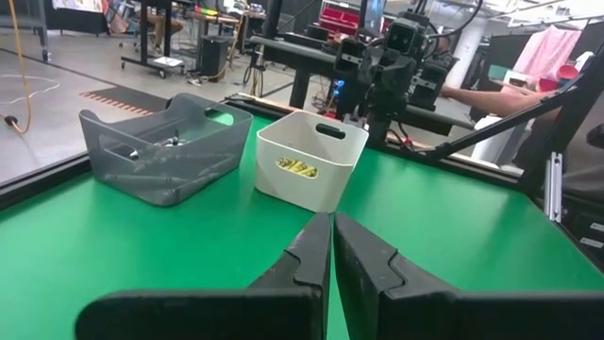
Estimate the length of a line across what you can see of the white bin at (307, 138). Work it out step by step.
Actual span ≈ 12.7 cm
Opposite edges: (257, 140), (349, 174)
Apparent span = √((349 − 257)² + (174 − 140)²) = 98 px
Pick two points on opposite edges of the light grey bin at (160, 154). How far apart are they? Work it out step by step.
Actual span ≈ 19.9 cm
Opposite edges: (91, 164), (247, 137)
Apparent span = √((247 − 91)² + (164 − 137)²) = 158 px
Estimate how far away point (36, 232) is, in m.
0.28
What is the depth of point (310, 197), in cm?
40.9
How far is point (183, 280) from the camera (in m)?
0.27
